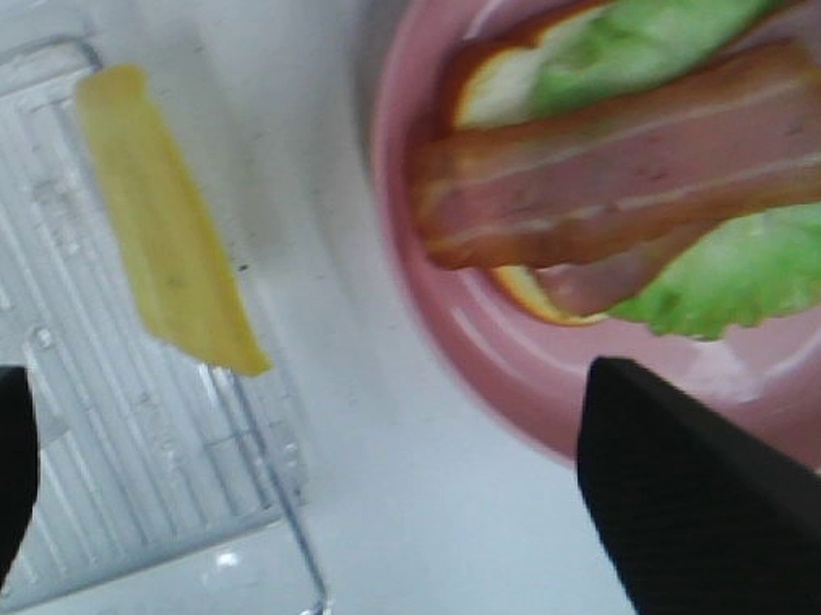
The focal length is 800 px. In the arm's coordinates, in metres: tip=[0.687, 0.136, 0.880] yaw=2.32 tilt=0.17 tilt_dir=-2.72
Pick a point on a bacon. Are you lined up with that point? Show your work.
Bacon: at (726, 141)
Going straight down, the gripper lands at: (273, 212)
Error right in the image ~ 0.131 m
Error up in the image ~ 0.030 m
Image right, in the arm's axes = (cos(yaw), sin(yaw)) = (cos(2.32), sin(2.32)) = (-0.681, 0.732)
Image up, in the arm's axes = (-sin(yaw), cos(yaw)) = (-0.732, -0.681)
Move = error right * image right + error up * image up = 0.131 * (-0.681, 0.732) + 0.030 * (-0.732, -0.681) = (-0.111, 0.075) m
Goal = tip + move = (0.687, 0.136) + (-0.111, 0.075) = (0.576, 0.211) m
Length of the move = sqrt((-0.111)**2 + 0.075**2) = 0.134 m
Lined up (within 0.02 m)? 0.134 >= 0.02, so no
